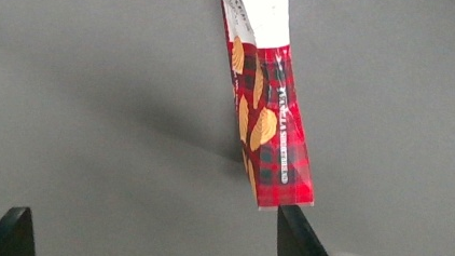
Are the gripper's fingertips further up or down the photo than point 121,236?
up
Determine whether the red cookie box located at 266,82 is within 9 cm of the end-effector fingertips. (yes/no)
no
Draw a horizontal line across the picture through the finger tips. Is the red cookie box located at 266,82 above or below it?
above
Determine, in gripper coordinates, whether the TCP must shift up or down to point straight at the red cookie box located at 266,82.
up
